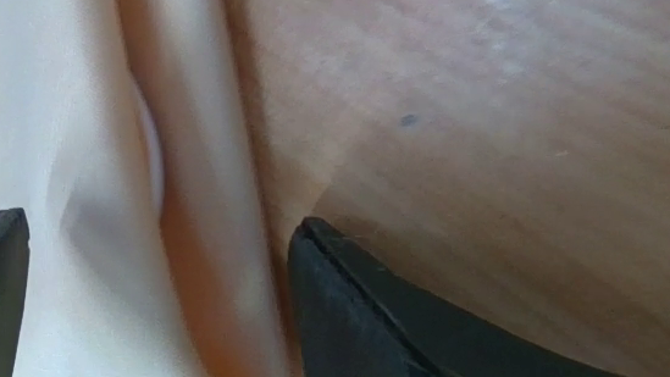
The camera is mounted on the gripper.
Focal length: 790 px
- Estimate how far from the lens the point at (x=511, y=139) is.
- 13.1cm
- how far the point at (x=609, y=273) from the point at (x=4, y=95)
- 14.7cm
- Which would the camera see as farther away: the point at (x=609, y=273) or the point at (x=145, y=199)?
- the point at (x=145, y=199)
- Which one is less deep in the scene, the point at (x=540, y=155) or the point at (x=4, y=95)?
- the point at (x=540, y=155)
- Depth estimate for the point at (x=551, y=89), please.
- 12.7cm
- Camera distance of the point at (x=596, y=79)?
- 12.3cm
